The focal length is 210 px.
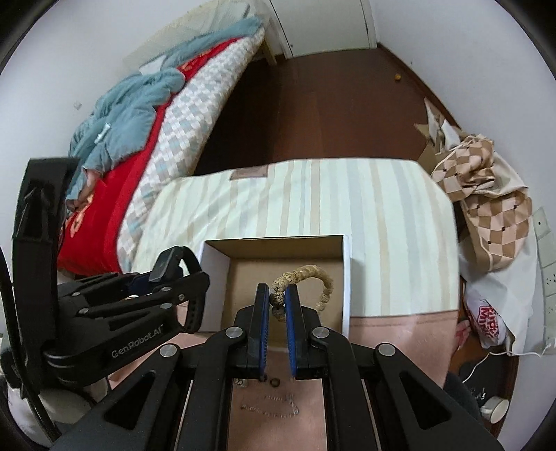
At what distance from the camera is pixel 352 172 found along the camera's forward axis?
0.32m

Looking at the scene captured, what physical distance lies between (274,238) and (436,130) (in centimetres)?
73.7

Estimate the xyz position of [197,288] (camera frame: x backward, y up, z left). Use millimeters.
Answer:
(-165, -44, 65)

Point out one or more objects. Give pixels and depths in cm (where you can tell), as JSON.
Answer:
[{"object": "cardboard box", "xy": [215, 264], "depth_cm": 28.7}, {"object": "beaded bracelet", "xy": [313, 278]}]

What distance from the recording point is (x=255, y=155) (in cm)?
106.4

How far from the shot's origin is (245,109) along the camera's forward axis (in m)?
1.30

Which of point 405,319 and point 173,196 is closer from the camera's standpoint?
point 405,319

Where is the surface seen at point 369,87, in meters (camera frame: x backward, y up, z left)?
(-1.058, 0.977, -0.614)

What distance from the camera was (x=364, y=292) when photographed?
245mm

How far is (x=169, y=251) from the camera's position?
0.17 m

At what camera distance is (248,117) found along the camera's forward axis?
1249 millimetres

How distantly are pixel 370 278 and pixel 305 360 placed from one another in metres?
0.21

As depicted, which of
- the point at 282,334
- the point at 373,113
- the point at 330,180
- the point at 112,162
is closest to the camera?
the point at 282,334

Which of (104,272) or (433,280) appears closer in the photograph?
(433,280)

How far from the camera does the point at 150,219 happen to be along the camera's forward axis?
42.5 centimetres

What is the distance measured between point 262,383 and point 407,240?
270 mm

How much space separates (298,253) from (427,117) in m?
1.20

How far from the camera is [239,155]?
3.620 feet
